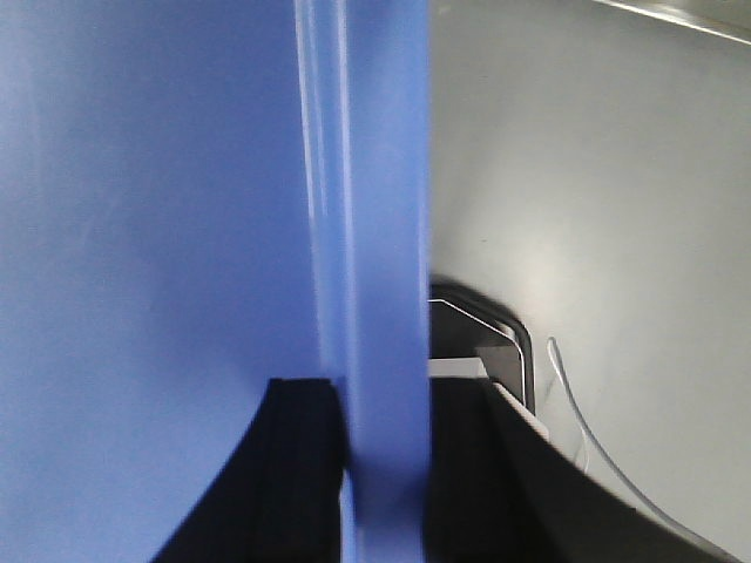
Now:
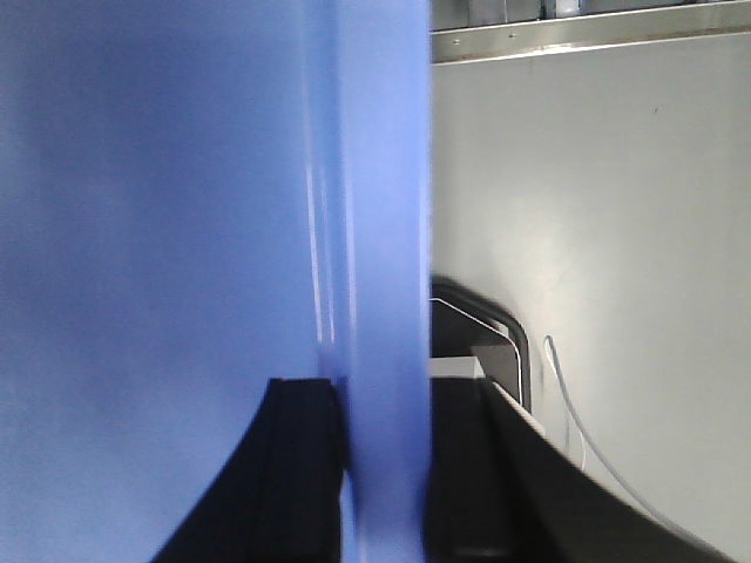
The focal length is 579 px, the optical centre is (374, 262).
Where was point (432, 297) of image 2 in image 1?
[433, 297]
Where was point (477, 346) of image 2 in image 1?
[480, 347]
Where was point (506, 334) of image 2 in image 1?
[510, 336]
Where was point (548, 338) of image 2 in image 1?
[552, 340]
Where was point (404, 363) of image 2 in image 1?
[399, 374]
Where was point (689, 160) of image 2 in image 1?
[695, 161]
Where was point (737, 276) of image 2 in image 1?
[744, 278]
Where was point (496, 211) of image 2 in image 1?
[500, 214]
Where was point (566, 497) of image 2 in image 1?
on the gripper
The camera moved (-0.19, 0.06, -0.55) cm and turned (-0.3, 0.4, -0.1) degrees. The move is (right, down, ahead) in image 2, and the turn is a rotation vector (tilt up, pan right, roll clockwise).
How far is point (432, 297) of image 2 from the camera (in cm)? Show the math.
Same point in image 1: (433, 297)
Lens distortion: small
Corrected for the turn = (433, 297) rotated by (0.3, -0.4, 0.1) degrees = (429, 294)
Disparity in x = 429 − 432 = -3 px, too small to triangulate
Estimated depth ≈ 113.4 cm
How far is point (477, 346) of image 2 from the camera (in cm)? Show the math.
Same point in image 1: (480, 347)
Lens distortion: small
Corrected for the turn = (480, 347) rotated by (0.3, -0.4, 0.1) degrees = (476, 344)
Disparity in y = 344 − 346 = -2 px, too small to triangulate
Estimated depth ≈ 111.9 cm
